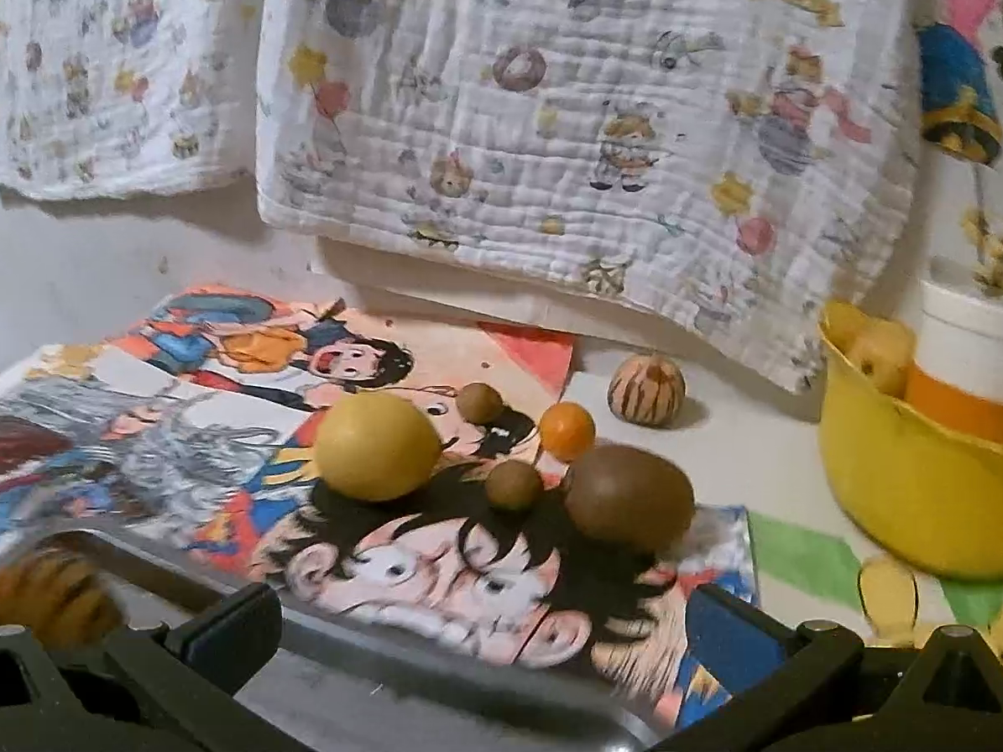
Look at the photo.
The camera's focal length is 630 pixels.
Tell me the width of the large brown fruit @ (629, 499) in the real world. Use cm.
Just about 6.4 centimetres.
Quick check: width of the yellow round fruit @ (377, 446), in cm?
Best guess: 6.1 centimetres.
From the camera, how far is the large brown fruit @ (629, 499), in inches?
About 11.0 inches from the camera.
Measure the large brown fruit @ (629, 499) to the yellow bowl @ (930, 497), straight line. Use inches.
Around 6.4 inches.
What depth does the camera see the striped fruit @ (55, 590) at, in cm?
Roughly 17.5 centimetres from the viewpoint.
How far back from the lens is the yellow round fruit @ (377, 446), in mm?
That's 295 millimetres.
